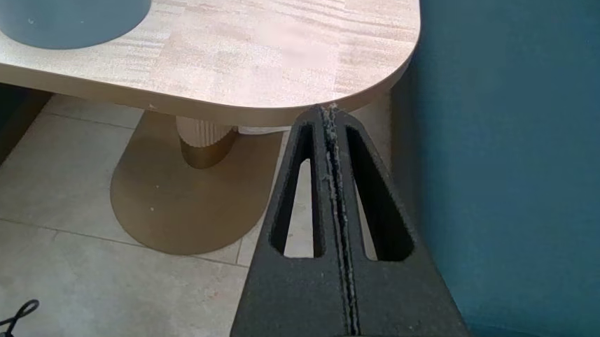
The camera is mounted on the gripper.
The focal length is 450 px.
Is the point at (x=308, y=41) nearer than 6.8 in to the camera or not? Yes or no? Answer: no
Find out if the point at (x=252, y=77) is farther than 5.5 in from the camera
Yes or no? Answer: yes
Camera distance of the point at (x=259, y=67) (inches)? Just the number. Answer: 13.0
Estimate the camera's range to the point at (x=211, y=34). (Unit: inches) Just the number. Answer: 13.7
